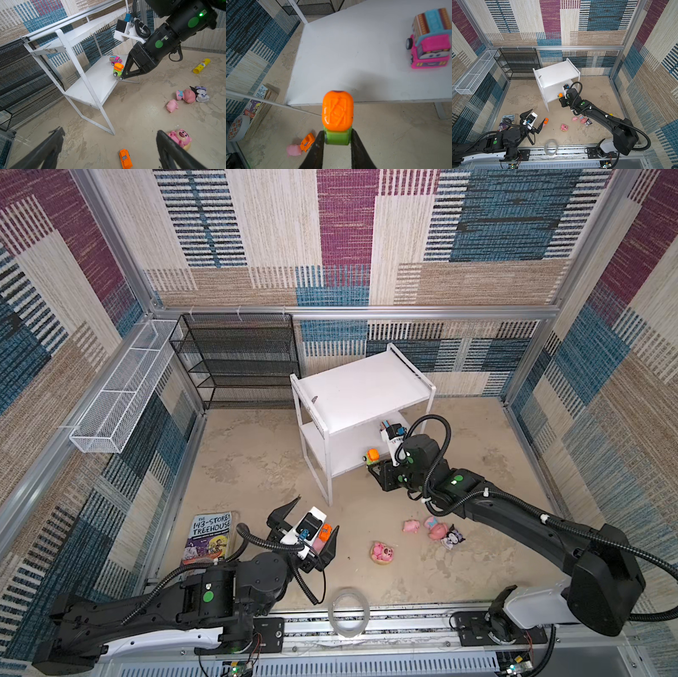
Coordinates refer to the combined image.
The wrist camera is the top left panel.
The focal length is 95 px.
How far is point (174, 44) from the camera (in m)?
0.193
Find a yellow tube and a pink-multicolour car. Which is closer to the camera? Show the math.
Yellow tube: at (201, 65), depth ≈ 44.0 cm
Pink-multicolour car: at (115, 59), depth ≈ 39.9 cm
Compare the depths: 39.9 < 44.0
Closer: pink-multicolour car
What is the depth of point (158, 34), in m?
0.199
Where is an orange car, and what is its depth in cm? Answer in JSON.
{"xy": [125, 158], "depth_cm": 27.9}
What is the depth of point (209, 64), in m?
0.464
